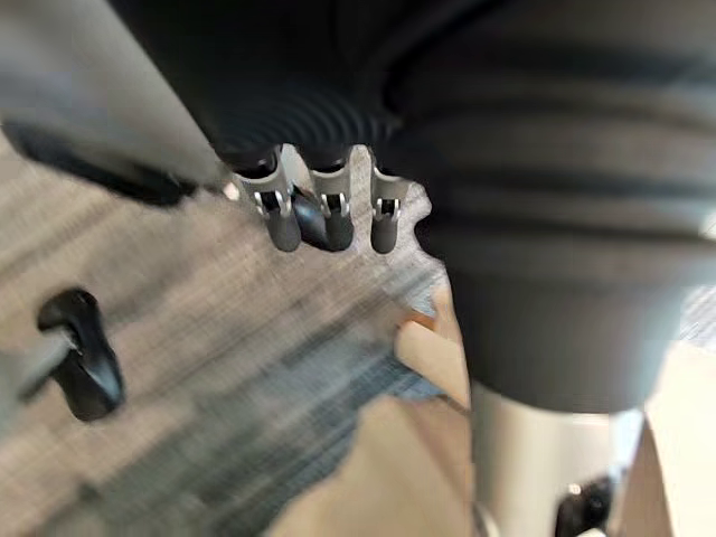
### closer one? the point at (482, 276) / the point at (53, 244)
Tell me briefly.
The point at (482, 276), by the look of it.

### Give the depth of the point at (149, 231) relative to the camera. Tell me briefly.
The depth is 517 millimetres.

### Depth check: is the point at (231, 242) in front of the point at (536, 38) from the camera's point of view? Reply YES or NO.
NO

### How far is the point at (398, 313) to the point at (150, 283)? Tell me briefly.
About 393 millimetres, straight-line.

